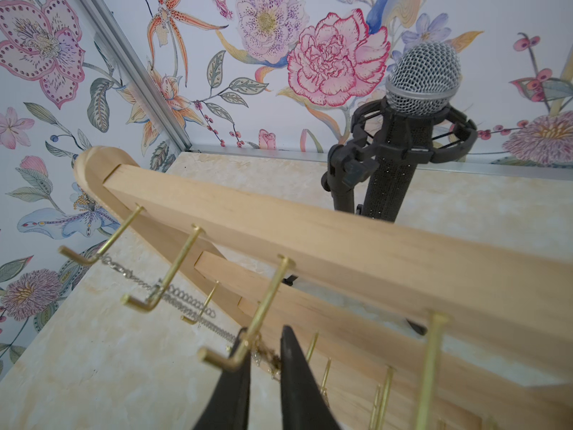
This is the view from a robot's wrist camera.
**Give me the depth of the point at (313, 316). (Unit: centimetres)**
14.5

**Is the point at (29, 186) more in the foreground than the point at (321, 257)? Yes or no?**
no

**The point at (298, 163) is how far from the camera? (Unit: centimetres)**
48.9

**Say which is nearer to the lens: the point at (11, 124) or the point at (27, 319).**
point at (11, 124)

